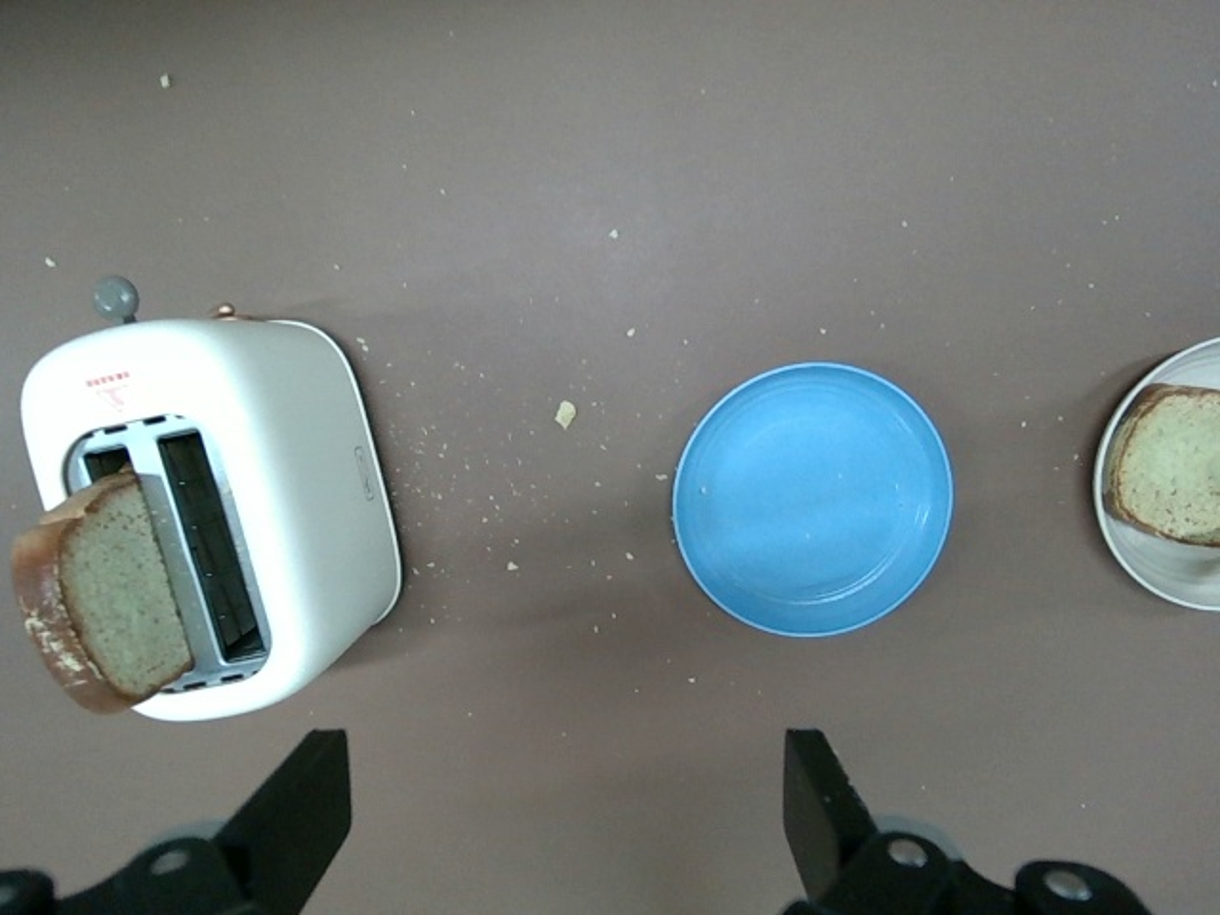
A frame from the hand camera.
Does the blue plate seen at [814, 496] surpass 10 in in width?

no

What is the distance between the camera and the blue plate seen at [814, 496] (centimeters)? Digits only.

54.0

